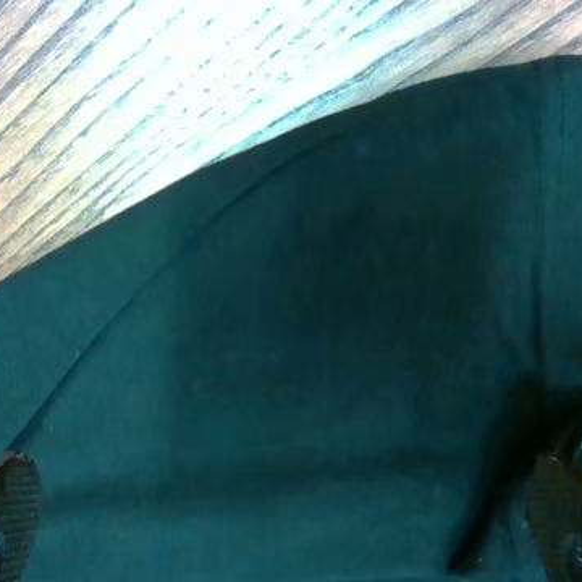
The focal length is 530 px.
Prompt: How far is the dark fabric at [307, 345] laterally from where the fingertips are? (in cm)
Response: Right 0.8 centimeters.

Prompt: Looking at this photo, what's the depth of the dark fabric? (in cm)
Response: 18.8 centimeters.

